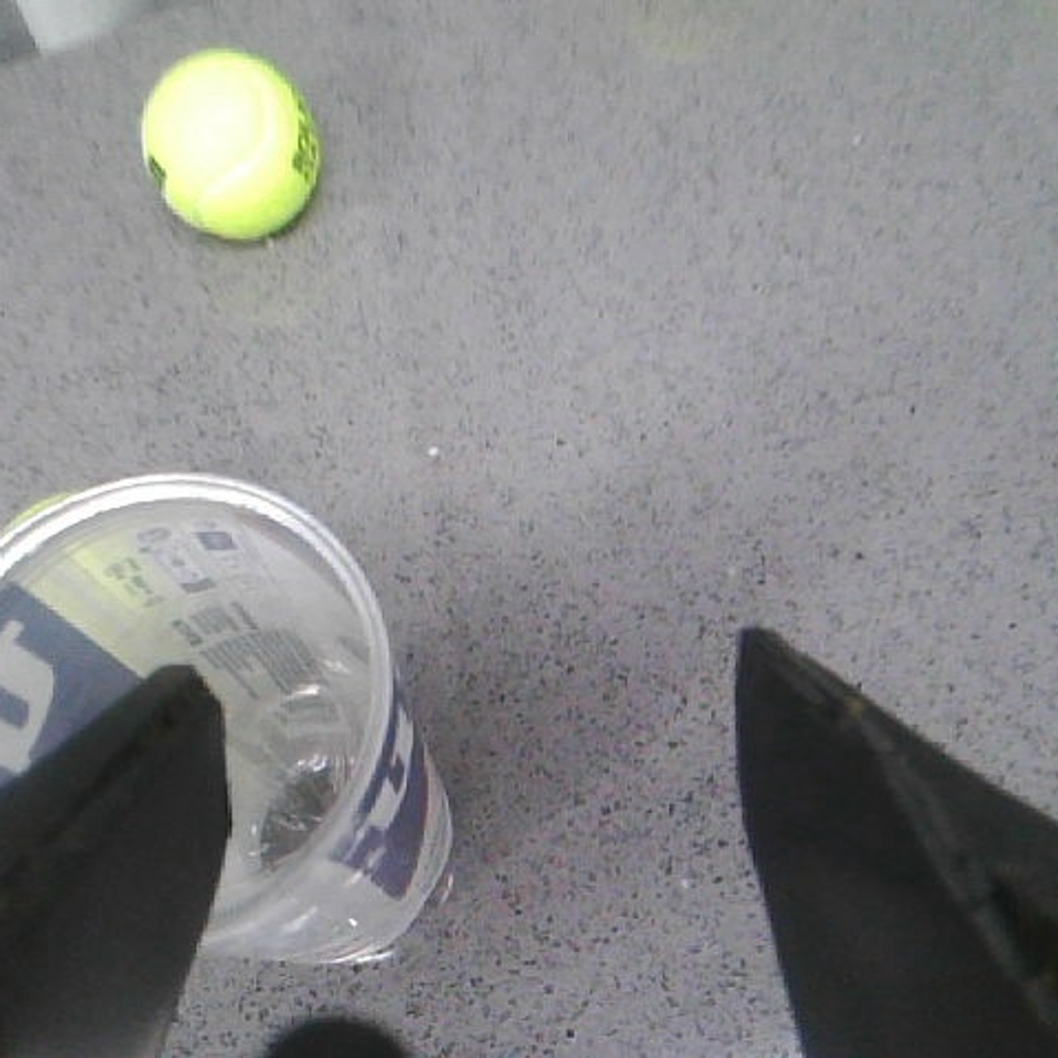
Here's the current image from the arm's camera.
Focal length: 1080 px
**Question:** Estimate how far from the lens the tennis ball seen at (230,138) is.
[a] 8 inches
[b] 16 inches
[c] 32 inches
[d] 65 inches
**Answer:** b

